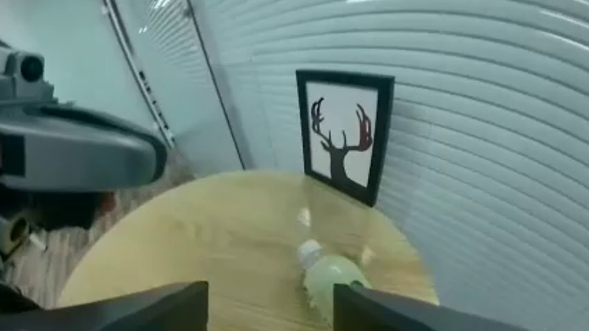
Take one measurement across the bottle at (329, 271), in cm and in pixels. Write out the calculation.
Actual size ≈ 5.6 cm
Edge pixels: (307, 294), (344, 257)
Apparent size = √((344 − 307)² + (294 − 257)²) = 52 px
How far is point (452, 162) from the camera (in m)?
0.229
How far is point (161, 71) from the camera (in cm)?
86.6
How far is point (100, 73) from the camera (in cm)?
119.2
